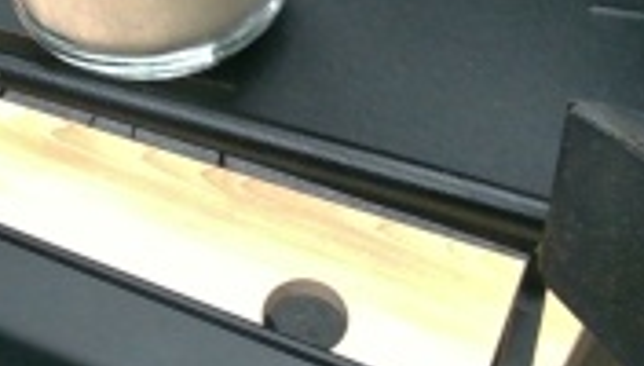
By my estimate, the point at x=422, y=247 is 495 mm from the camera.
By my estimate, the point at x=188, y=9 is 133 mm from the camera.
By my estimate, the point at x=521, y=159 is 140 mm from the camera.
